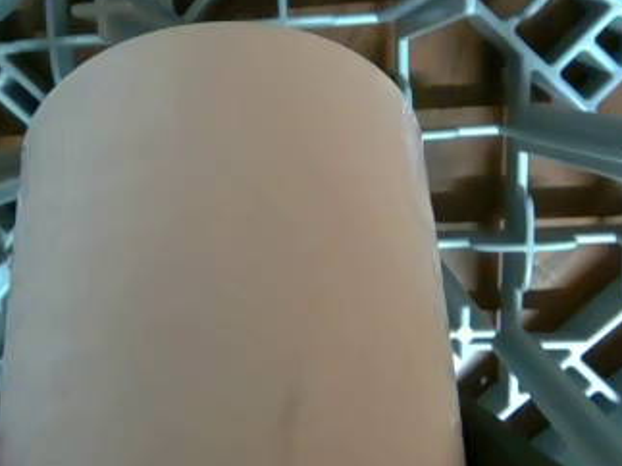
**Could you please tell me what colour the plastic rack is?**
Grey, slightly bluish

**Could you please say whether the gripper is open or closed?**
I can't tell, as the gripper's fingers can't be clearly made out in this view.

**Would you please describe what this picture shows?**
A smooth, rounded beige object fills much of a close-up view, with a grey plastic lattice rack behind it and a brown surface showing through the gaps.

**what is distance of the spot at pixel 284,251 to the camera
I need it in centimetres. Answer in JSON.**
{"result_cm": 7.5}

